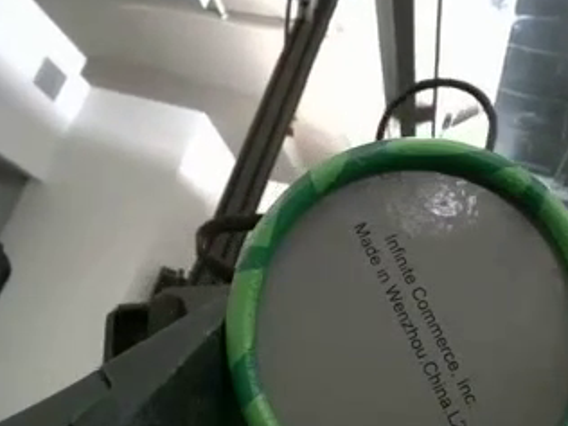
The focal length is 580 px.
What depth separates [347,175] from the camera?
0.096 m

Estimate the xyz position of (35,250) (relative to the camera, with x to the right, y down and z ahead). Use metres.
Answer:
(-1.348, 0.213, 3.453)

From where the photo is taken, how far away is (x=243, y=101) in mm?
3516

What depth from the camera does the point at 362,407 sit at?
87mm

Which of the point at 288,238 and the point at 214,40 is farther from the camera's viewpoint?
the point at 214,40

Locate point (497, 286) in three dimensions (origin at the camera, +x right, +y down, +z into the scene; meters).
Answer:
(0.034, 0.012, 0.090)

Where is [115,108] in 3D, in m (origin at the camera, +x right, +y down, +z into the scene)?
(-0.993, -0.629, 3.753)

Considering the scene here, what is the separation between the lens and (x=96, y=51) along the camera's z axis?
371.4cm

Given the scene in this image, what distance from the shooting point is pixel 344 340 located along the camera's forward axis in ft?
0.296

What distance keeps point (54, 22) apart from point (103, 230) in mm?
1218

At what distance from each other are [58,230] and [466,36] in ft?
8.010

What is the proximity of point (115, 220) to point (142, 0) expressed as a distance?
117.7cm

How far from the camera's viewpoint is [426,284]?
9.1 centimetres

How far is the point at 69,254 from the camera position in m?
3.401

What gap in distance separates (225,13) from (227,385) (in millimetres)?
3061

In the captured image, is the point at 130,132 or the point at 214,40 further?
the point at 130,132

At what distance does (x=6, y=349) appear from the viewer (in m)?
3.245

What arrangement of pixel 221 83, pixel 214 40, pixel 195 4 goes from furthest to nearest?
pixel 221 83 → pixel 214 40 → pixel 195 4

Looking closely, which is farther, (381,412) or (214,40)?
(214,40)

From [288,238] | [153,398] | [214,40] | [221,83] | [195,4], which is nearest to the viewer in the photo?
[153,398]

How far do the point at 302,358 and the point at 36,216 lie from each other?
3722 mm

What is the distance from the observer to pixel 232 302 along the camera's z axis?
0.093 m

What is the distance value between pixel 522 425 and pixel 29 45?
3.729 meters
